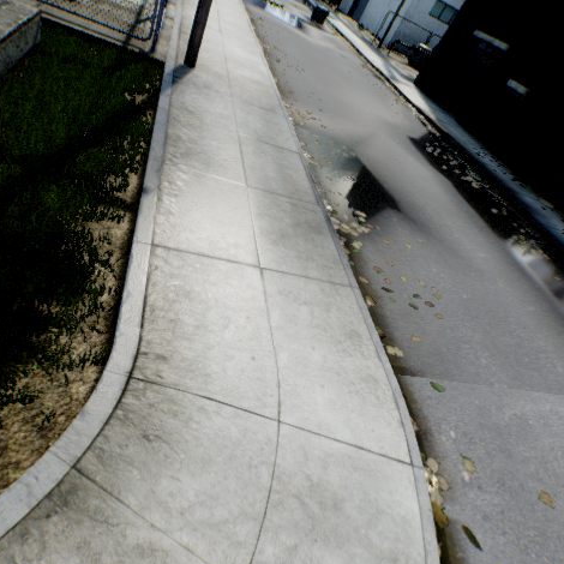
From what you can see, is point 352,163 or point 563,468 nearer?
point 563,468

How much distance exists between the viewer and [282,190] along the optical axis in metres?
6.40

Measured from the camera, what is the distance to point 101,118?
5.72 meters

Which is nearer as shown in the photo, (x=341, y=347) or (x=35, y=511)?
(x=35, y=511)

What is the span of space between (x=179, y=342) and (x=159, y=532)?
1.48 metres

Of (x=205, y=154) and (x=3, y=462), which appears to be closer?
(x=3, y=462)

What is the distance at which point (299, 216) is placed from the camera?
19.7 feet

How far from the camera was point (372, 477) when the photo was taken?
3.43 metres

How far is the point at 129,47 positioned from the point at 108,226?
6.02 meters

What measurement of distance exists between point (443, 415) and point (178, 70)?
8.44m

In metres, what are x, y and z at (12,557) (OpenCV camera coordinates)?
(-1.50, 1.52, 2.09)

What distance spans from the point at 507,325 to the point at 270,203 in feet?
14.7

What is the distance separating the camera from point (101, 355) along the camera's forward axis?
314 centimetres

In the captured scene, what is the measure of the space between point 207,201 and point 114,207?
1.23 m

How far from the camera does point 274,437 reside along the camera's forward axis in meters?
3.27

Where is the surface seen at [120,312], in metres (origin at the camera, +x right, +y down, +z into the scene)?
(-1.49, 0.28, 3.44)

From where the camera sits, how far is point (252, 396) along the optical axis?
345 centimetres

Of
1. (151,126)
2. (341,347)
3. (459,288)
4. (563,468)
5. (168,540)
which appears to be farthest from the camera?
(459,288)

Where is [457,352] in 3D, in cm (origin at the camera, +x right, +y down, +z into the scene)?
(245, 98, 562)

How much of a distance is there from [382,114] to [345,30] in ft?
57.5

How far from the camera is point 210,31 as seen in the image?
39.0 feet

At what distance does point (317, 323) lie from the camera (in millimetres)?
4482

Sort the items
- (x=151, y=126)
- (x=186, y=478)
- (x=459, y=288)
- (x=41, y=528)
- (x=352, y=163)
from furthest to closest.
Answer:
1. (x=352, y=163)
2. (x=459, y=288)
3. (x=151, y=126)
4. (x=186, y=478)
5. (x=41, y=528)
